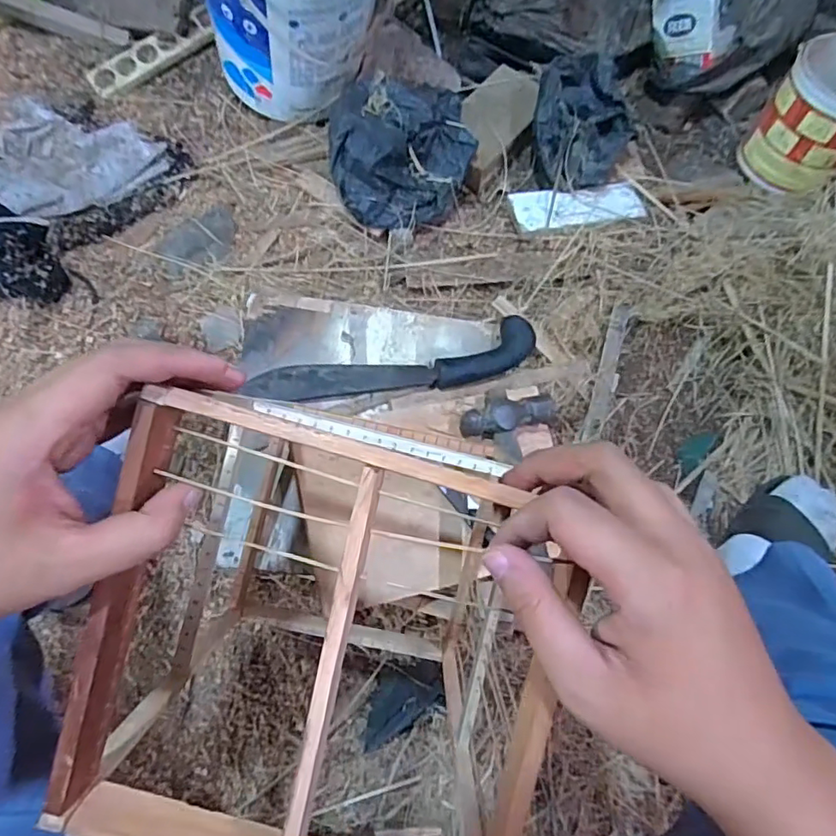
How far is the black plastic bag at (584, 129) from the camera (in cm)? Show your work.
Edge pixels: (585, 54), (585, 188)
Real span ≈ 22.9 cm
Span in the image = 188 - 54 = 134 px
Focal length ≈ 560 px
Depth = focal length × real span / span in the image = 560 × 22.9 / 134 = 95.7 cm
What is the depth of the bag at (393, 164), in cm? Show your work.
Edge pixels: (390, 78), (390, 232)
Real span ≈ 25.1 cm
Span in the image = 232 - 78 = 154 px
Depth = focal length × real span / span in the image = 560 × 25.1 / 154 = 91.3 cm
